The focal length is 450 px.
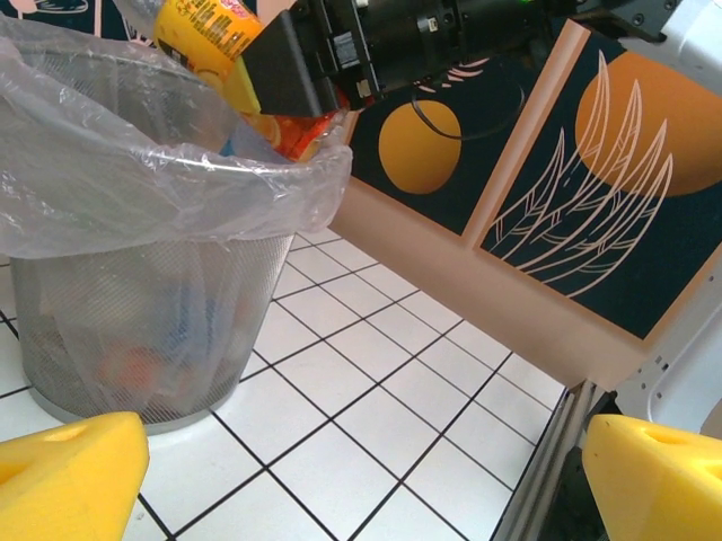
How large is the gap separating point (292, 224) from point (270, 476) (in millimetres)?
241

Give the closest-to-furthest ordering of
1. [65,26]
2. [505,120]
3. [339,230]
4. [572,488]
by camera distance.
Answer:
1. [572,488]
2. [65,26]
3. [505,120]
4. [339,230]

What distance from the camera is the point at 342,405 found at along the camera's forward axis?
20.71 inches

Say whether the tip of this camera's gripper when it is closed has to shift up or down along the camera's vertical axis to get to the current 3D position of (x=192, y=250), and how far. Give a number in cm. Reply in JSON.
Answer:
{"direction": "up", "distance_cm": 5.0}

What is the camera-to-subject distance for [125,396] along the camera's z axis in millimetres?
374

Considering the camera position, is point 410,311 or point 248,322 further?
point 410,311

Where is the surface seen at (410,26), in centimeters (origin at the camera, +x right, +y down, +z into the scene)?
(3.1, -14.9, 26.7)

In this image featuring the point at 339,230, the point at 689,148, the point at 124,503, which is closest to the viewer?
the point at 124,503

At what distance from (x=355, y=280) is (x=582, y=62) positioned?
0.50m

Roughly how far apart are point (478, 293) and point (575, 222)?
216mm

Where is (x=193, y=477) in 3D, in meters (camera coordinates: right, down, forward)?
(-0.146, 0.180, 0.390)

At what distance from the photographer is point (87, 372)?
1.173 ft

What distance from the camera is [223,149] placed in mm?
412

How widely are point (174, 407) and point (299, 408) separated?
14.3cm

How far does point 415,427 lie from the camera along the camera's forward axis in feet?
1.76

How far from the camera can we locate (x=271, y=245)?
1.159 feet

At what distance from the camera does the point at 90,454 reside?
0.248ft

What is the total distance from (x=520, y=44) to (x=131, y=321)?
33.1 cm

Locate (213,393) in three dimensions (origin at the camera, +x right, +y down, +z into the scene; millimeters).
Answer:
(-141, 118, 434)

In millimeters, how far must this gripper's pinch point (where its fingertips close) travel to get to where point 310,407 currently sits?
434

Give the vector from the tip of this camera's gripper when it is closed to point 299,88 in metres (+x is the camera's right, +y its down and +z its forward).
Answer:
(-0.036, -0.142, 0.166)

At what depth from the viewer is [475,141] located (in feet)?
2.65

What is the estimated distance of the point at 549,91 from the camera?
721mm

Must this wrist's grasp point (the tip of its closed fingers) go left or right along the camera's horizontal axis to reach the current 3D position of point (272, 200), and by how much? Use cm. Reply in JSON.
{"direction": "left", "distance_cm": 5.9}

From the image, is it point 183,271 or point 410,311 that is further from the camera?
point 410,311

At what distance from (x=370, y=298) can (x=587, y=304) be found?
1.212 feet
